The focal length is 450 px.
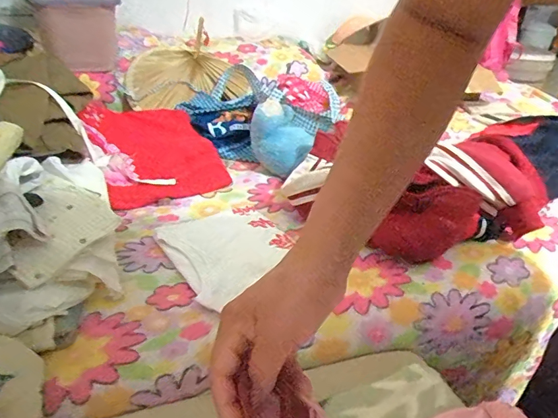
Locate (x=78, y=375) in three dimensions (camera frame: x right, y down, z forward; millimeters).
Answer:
(-223, 185, 501)

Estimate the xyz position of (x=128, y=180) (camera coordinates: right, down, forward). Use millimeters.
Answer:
(-275, -51, 826)

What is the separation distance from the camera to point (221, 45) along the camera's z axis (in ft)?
4.203

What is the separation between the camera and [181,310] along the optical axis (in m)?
0.586

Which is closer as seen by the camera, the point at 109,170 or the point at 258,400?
the point at 258,400

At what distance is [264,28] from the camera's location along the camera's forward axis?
55.66 inches

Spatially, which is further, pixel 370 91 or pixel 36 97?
pixel 36 97

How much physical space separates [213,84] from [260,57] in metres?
0.190

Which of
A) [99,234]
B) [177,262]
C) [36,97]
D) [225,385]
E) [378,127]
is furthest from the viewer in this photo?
[36,97]

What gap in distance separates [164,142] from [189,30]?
1.440ft

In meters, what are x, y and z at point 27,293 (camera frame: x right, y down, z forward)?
(-0.293, 0.099, 0.525)

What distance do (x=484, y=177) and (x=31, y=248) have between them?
685 millimetres

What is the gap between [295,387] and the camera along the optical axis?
318mm

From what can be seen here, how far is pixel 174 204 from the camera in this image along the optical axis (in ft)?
2.650

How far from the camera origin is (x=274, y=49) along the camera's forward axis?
1261 millimetres

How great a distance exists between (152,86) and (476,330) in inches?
34.43

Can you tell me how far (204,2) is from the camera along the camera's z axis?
48.62 inches

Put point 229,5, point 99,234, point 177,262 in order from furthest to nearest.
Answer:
point 229,5 → point 177,262 → point 99,234

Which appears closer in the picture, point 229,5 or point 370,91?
point 370,91

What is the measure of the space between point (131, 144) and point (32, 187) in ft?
1.073

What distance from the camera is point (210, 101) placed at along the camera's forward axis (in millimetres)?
1071

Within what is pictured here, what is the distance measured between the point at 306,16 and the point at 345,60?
8.84 inches

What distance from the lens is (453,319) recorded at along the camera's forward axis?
2.110ft
